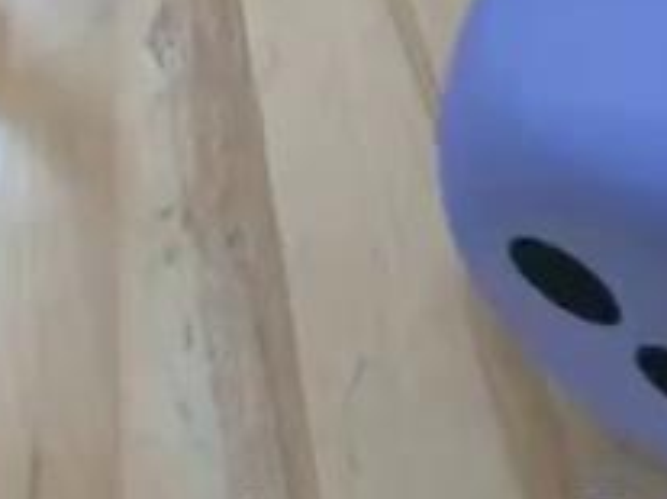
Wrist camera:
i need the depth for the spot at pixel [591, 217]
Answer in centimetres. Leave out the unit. 11.5
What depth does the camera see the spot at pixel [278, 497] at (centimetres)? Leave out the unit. 20.5
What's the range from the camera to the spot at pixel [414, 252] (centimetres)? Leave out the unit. 22.9
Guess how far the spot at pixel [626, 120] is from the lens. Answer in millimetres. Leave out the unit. 109
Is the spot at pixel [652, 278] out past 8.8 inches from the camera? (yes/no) No.
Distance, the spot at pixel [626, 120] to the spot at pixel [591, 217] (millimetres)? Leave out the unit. 11
